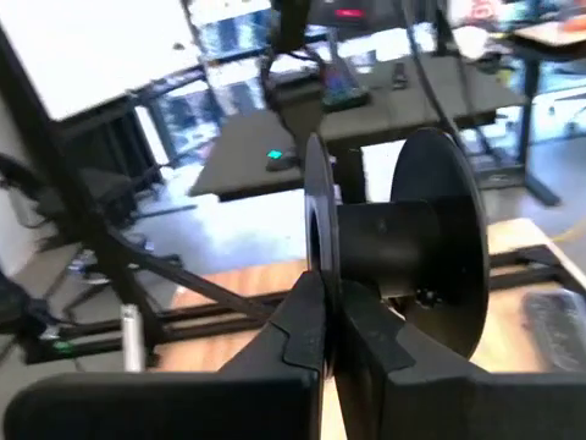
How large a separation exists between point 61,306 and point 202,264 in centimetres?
83.9

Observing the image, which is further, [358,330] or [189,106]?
[189,106]

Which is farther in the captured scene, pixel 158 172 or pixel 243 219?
pixel 158 172

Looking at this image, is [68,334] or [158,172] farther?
[158,172]

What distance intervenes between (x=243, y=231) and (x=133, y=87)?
48.88 inches

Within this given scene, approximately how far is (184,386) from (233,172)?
987 mm

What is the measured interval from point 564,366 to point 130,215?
2872mm

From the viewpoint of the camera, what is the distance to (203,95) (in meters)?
3.15

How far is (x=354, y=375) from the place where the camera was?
74 mm

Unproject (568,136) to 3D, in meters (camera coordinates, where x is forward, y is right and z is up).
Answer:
(2.709, 1.889, 0.574)

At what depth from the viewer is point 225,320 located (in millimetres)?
744

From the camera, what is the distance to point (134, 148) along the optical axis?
2869mm

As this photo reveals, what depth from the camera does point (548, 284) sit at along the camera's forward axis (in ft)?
2.16

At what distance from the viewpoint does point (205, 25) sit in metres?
2.98

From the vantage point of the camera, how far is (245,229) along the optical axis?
2.54 meters

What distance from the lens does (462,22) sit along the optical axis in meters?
2.55

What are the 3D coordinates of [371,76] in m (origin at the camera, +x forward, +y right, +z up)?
(1.147, 0.228, 0.416)
